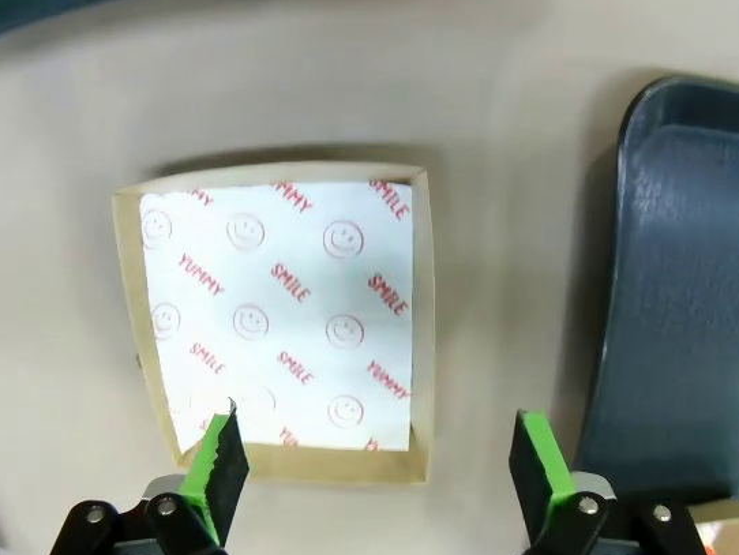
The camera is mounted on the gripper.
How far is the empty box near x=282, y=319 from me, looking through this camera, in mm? Roughly 228 mm.
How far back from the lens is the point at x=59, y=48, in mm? Roughly 197 mm.
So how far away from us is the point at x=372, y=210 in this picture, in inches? Roughly 8 in.
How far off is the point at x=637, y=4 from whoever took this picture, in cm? Roughly 17 cm.
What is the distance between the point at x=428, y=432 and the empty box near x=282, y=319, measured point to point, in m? Roughly 0.09 m.
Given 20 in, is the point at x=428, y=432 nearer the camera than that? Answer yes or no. Yes.
